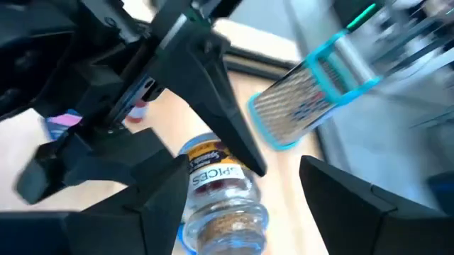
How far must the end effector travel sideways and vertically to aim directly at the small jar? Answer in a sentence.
The planar move that aligns the end effector with the small jar is 0.4 in to the left and 0.4 in down.
